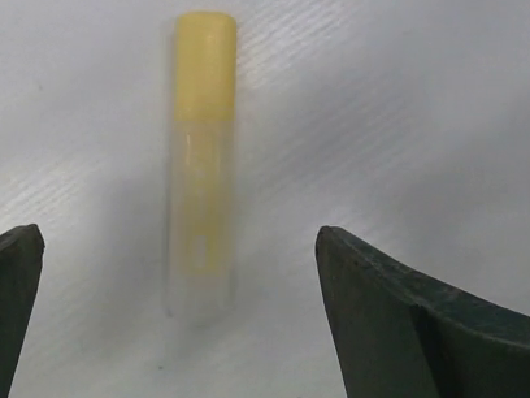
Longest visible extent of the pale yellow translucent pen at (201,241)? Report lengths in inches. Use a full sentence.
In real life, the pale yellow translucent pen at (201,241) is about 4.8 inches long.
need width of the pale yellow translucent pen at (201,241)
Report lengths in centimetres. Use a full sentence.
Measured across, the pale yellow translucent pen at (201,241) comes to 2.4 centimetres.
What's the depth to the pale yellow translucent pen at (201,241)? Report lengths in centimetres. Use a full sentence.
Measured from the camera, the pale yellow translucent pen at (201,241) is 19.6 centimetres away.
